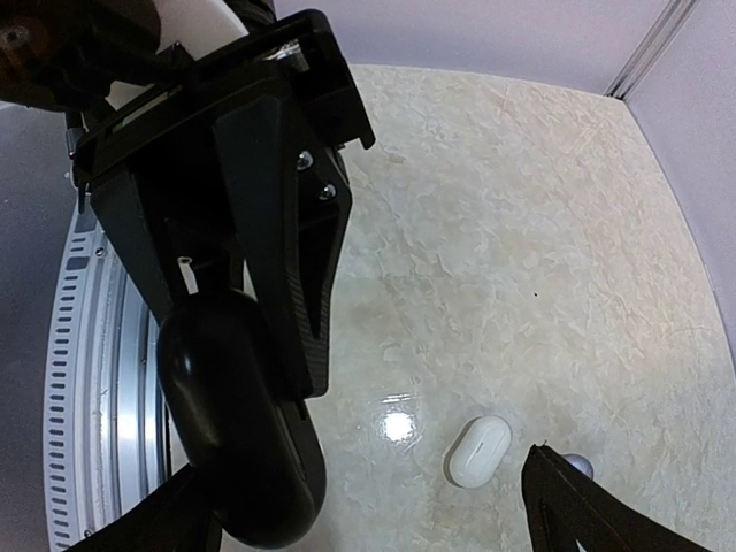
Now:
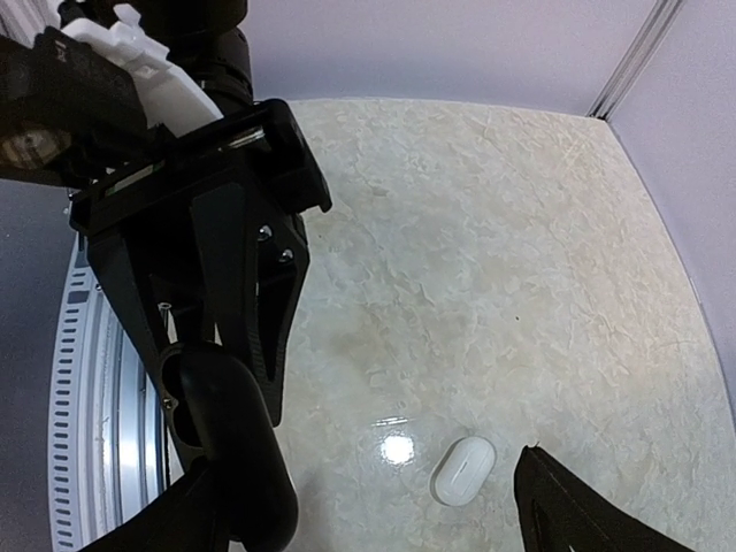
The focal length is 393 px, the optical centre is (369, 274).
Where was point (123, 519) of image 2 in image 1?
[120, 500]
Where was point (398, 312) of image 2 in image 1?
[414, 283]
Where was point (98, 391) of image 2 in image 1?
[96, 362]
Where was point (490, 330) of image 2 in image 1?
[508, 305]
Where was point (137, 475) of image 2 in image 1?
[136, 452]
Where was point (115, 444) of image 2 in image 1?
[113, 418]
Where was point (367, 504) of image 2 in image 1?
[378, 484]
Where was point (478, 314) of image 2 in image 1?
[497, 288]
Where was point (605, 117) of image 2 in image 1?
[623, 98]
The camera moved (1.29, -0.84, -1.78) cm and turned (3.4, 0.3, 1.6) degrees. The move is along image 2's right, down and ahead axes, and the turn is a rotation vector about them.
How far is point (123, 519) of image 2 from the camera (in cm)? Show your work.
Match in image 1: (120, 500)
Lens distortion: too large to triangulate
Depth ≈ 25.9 cm
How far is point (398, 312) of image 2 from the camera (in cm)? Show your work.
Match in image 1: (414, 283)
Lens distortion: small
Corrected for the turn = (414, 283) rotated by (-3.4, -0.3, -1.6) degrees = (413, 305)
Disparity in x = 413 − 398 = 15 px
Pixels from centre = 413 − 369 = 44 px
Depth = (focal length × move right − pixels from centre × move ahead) / disparity = (393 × 1.29 − 44 × (-1.78)) / 15 = (506.97 − (-78.32)) / 15 = 585.29 / 15 = 39.0 cm
